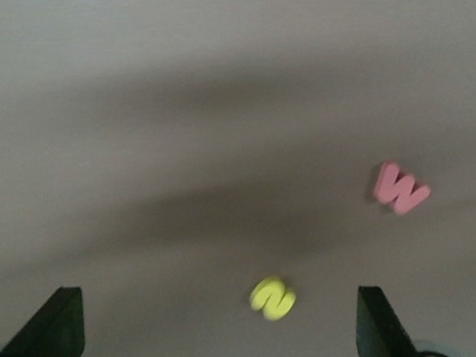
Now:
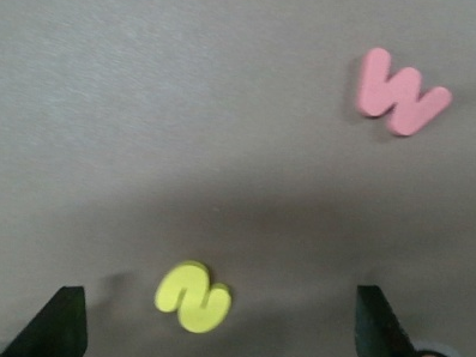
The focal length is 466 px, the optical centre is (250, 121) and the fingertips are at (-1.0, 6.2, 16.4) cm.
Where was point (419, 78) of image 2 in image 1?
[414, 180]
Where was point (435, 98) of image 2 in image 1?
[422, 192]
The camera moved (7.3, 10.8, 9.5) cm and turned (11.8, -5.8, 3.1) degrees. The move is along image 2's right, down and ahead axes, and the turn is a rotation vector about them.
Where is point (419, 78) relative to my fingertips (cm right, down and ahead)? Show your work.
Match in image 1: (414, 180)
Lens distortion: small
Corrected for the turn = (414, 180) rotated by (-11.8, 5.8, -3.1) degrees = (485, 275)
Parallax in y = 275 − 78 = 197 px
Pixels from centre = 275 − 121 = 154 px
Depth = (focal length × move down − pixels from centre × move ahead) ÷ parallax = (466 × 10.8 − 154 × 9.5) ÷ 197 = (5032.8 − 1463) ÷ 197 = 3569.8 ÷ 197 = 18.1 cm
Right of the camera = (x − centre x) × depth ÷ focal length = (419 − 250) × 18.1 ÷ 466 = 6.6 cm
Down from the camera = (y − centre y) × depth ÷ focal length = (78 − 121) × 18.1 ÷ 466 = -1.7 cm
From the fingertips = (right, down, depth) − fingertips = (6.6, -1.7, 18.1) − (-1.0, 6.2, 16.4) = (7.6, -7.9, 1.7) cm
Between the fingers? no
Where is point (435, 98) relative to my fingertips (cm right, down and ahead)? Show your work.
Match in image 1: (422, 192)
Lens distortion: small
Corrected for the turn = (422, 192) rotated by (-11.8, 5.8, -3.1) degrees = (496, 289)
Parallax in y = 289 − 98 = 191 px
Pixels from centre = 289 − 121 = 168 px
Depth = (focal length × move down − pixels from centre × move ahead) ÷ parallax = (466 × 10.8 − 168 × 9.5) ÷ 191 = (5032.8 − 1596) ÷ 191 = 3436.8 ÷ 191 = 18.0 cm
Right of the camera = (x − centre x) × depth ÷ focal length = (435 − 250) × 18.0 ÷ 466 = 7.1 cm
Down from the camera = (y − centre y) × depth ÷ focal length = (98 − 121) × 18.0 ÷ 466 = -0.9 cm
From the fingertips = (right, down, depth) − fingertips = (7.1, -0.9, 18.0) − (-1.0, 6.2, 16.4) = (8.1, -7.1, 1.6) cm
Between the fingers? no
